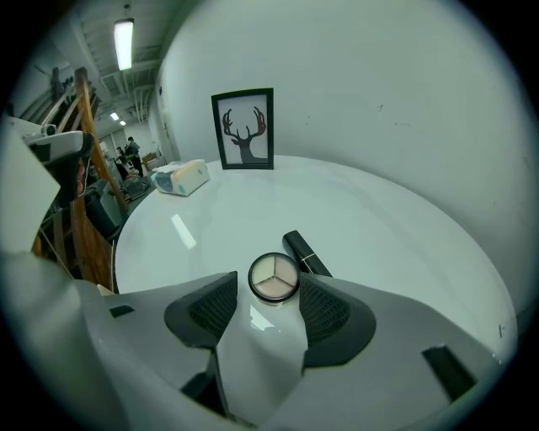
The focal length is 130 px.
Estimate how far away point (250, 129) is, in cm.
28.2
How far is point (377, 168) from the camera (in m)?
0.331
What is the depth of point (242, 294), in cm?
11.5
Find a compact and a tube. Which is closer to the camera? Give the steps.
Compact: at (274, 278), depth ~ 9.7 cm
Tube: at (304, 253), depth ~ 12.4 cm
Compare the depths: 9.7 < 12.4
Closer to the camera: compact
